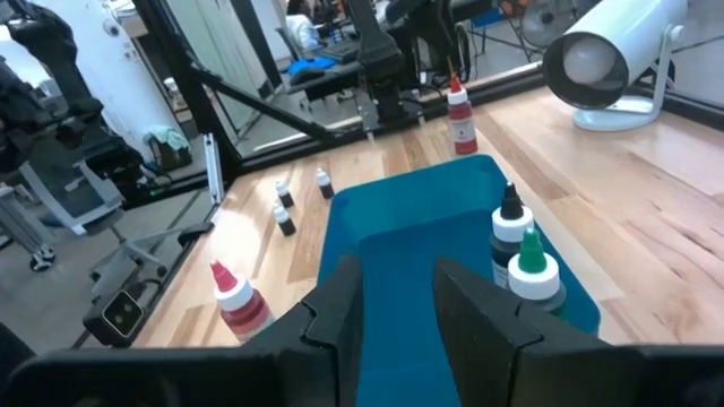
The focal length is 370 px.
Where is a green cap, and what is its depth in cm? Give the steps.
Location: (532, 260)
Endpoints: (532, 228), (532, 273)
Size in pixels = 273 - 228 = 45 px
True size: about 2.6 cm
Depth = focal length * true size / size in pixels = 370 * 2.6 / 45 = 21.4 cm
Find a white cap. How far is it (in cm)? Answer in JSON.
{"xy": [534, 286], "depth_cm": 20.5}
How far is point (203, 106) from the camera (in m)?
0.728
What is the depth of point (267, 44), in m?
4.959
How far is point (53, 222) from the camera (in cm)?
206.3
